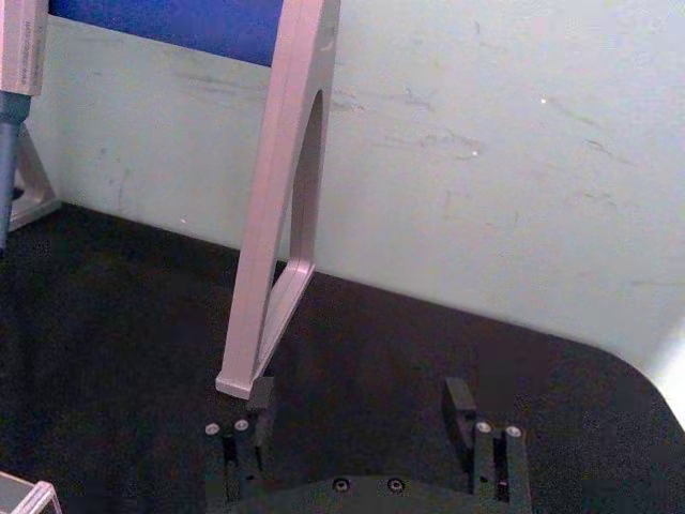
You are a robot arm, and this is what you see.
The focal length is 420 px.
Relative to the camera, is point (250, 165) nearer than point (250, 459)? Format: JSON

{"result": false}

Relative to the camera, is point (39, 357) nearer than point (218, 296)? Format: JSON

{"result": true}

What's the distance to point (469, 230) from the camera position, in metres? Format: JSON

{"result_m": 0.386}

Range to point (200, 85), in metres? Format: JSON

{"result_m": 0.373}

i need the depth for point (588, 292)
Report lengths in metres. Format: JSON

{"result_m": 0.393}

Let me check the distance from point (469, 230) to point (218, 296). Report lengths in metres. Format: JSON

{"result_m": 0.233}

